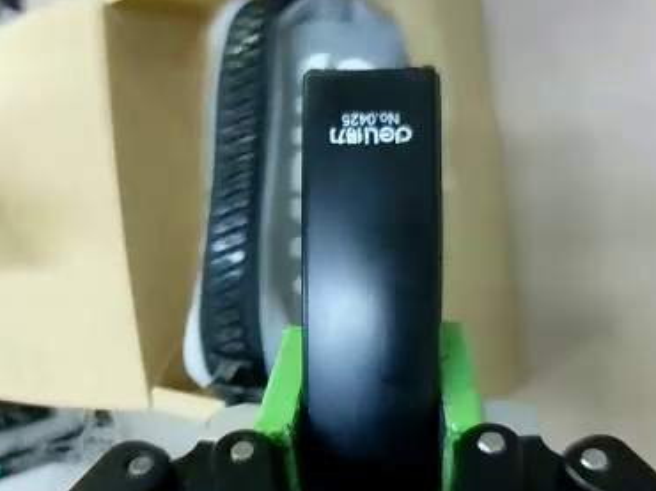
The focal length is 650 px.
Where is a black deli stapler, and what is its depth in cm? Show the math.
Location: (373, 249)
Endpoints: (302, 327), (438, 327)
Size in pixels = 438 − 302 = 136 px
Physical size ≈ 2.5 cm
Distance from the camera = focal length × physical size ÷ size in pixels = 650 × 2.5 ÷ 136 = 11.9 cm
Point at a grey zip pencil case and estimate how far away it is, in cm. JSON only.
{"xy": [256, 158], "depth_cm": 27.1}
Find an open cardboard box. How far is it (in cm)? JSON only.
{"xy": [22, 211], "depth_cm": 36.1}
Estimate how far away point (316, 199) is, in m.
0.120
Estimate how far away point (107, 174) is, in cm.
33.3
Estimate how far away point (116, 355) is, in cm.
33.9
